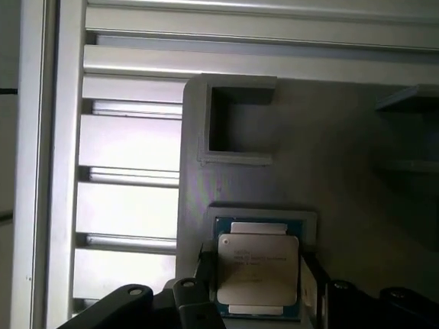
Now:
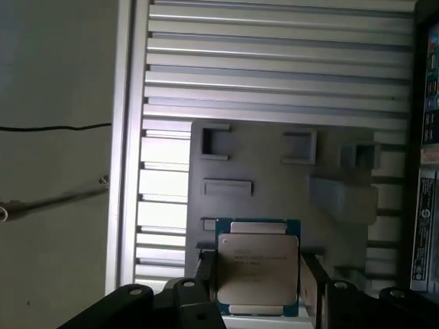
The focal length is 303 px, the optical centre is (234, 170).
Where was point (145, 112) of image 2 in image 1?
[89, 64]
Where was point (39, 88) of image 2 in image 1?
[5, 73]
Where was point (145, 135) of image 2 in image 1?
[90, 111]
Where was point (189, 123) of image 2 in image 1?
[180, 85]
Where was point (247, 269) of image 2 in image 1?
moved
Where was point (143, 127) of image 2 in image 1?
[85, 95]
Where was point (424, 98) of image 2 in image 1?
out of view
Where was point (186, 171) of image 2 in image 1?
[175, 185]
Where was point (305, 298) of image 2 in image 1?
on the gripper
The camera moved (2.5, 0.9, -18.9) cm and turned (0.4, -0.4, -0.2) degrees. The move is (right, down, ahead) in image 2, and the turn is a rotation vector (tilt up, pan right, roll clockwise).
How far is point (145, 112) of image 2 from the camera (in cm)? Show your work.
Match in image 1: (89, 64)
Lens distortion: small
With the camera's turn undone = (89, 64) rotated by (-0.4, 0.4, 0.2) degrees = (92, 66)
Shift in x = 92 - 145 = -53 px
Pixels from centre = 92 - 234 = -142 px
Depth = (focal length * move right - pixels from centre * move ahead) / shift = (303 * 2.5 - (-142) * (-18.9)) / (-53) = (757.5 - 2683.8) / (-53) = -1926.3 / (-53) = 36.3 cm
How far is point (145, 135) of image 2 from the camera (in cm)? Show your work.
Match in image 1: (90, 111)
Lens distortion: small
With the camera's turn undone = (90, 111) rotated by (-0.4, 0.4, 0.2) degrees = (93, 113)
Shift in x = 93 - 145 = -52 px
Pixels from centre = 93 - 234 = -141 px
Depth = (focal length * move right - pixels from centre * move ahead) / shift = (303 * 2.5 - (-141) * (-18.9)) / (-52) = (757.5 - 2664.9) / (-52) = -1907.4 / (-52) = 36.7 cm
